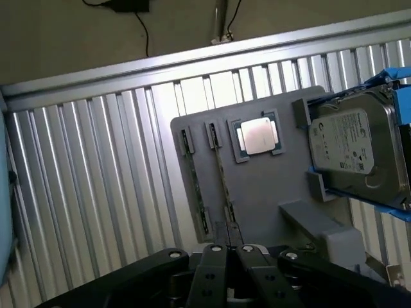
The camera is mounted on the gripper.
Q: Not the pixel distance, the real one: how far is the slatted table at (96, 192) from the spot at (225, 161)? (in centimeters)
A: 18.0 centimeters or so.
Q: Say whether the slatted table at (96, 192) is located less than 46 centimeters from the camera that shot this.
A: Yes.
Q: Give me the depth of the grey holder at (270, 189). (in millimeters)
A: 333 millimeters, roughly.
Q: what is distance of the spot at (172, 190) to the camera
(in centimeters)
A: Approximately 34.1 centimeters.
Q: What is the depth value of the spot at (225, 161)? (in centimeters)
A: It's roughly 33.1 centimeters from the lens.
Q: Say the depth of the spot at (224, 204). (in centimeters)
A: About 33.3 centimeters from the camera.
